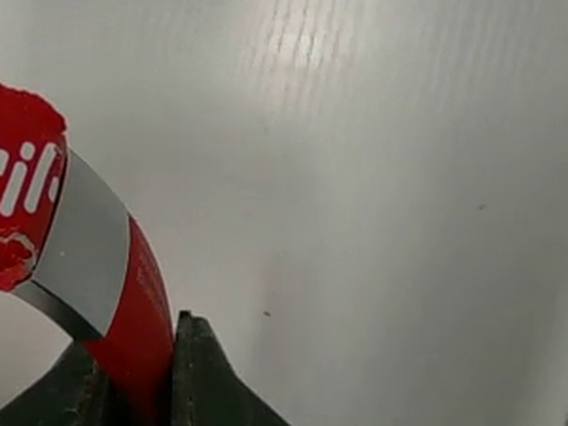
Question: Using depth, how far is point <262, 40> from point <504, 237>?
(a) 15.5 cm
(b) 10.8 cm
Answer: b

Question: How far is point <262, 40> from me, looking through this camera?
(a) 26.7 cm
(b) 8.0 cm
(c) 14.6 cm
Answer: a

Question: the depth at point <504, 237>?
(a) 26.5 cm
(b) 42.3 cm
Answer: a

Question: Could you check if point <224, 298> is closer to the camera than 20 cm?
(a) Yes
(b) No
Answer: b

